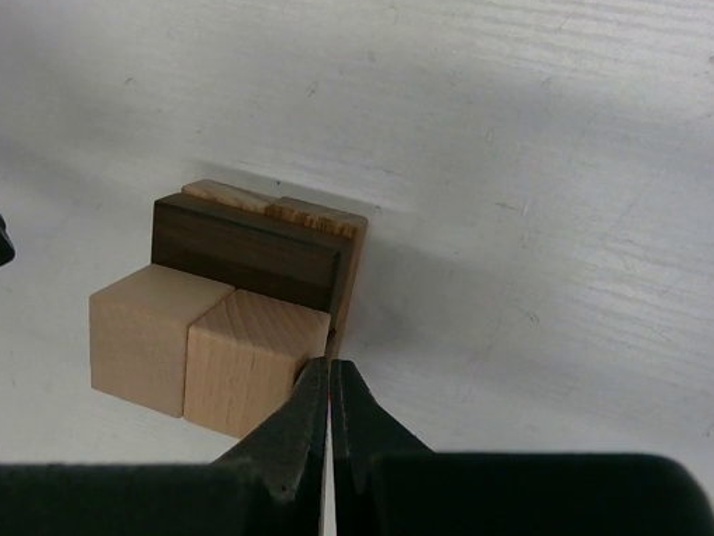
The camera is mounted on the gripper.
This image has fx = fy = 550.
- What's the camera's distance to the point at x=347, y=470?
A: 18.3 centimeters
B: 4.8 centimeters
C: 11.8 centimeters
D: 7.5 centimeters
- D
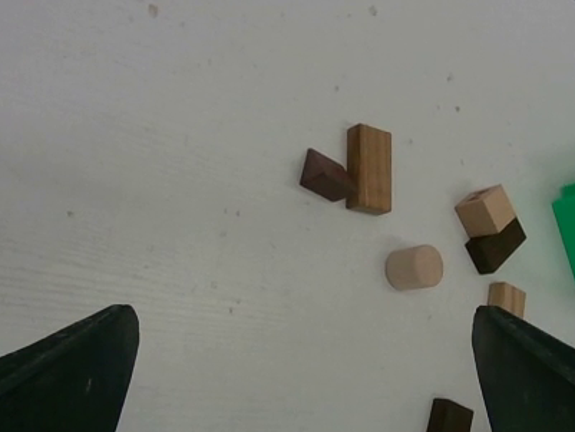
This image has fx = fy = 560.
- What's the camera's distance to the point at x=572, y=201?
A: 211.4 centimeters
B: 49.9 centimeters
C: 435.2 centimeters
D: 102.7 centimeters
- B
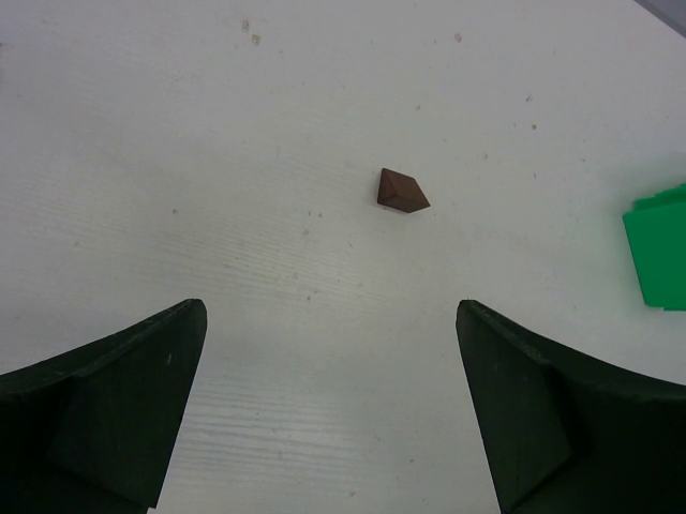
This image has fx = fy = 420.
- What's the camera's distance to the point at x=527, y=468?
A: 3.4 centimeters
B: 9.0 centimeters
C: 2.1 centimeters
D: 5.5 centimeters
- B
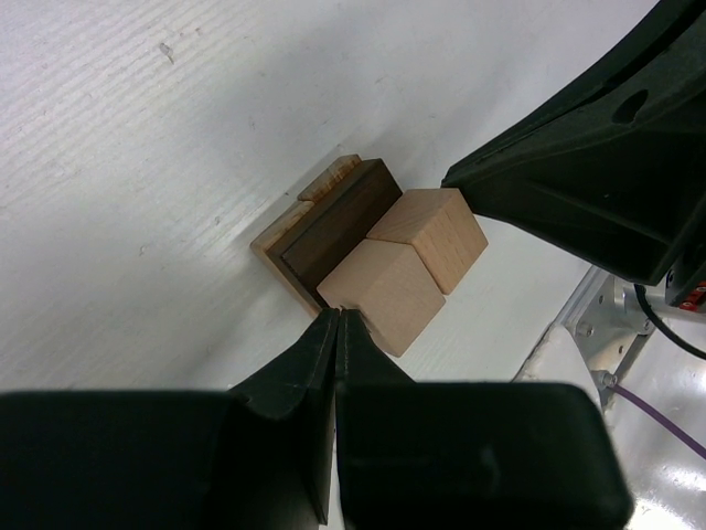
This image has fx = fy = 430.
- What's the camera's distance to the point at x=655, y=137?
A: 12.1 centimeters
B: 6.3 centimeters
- A
